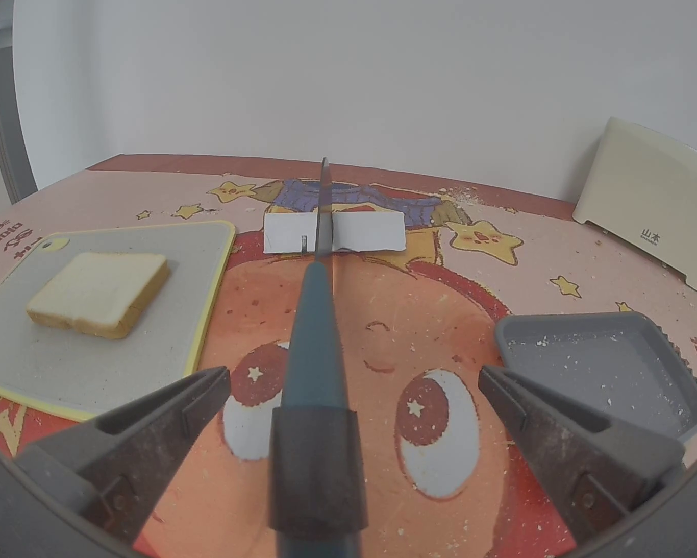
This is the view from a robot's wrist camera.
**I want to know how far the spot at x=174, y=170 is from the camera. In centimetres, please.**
That's 38.9 centimetres.

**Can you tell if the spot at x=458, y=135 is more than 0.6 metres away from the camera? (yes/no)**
no

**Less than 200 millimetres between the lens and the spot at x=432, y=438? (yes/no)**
yes

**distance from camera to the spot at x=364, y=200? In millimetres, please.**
310 millimetres, roughly.

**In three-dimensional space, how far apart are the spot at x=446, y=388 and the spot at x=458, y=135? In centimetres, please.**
About 37.7 centimetres apart.

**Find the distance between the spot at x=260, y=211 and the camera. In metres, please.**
Looks like 0.276 metres.

